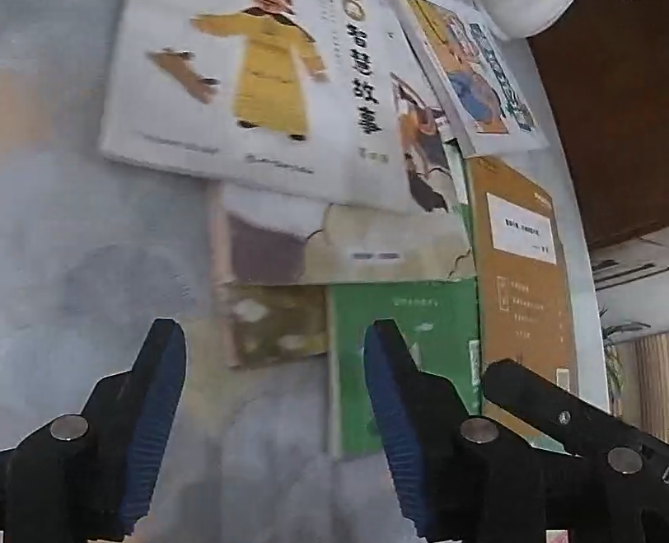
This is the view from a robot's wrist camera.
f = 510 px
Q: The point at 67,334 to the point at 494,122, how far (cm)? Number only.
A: 36.8
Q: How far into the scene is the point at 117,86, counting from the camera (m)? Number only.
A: 0.189
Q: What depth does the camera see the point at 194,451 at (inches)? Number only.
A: 7.5
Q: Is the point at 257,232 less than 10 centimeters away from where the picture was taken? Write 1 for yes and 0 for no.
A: 0
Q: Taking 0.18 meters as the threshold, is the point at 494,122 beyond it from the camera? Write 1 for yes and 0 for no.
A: 1
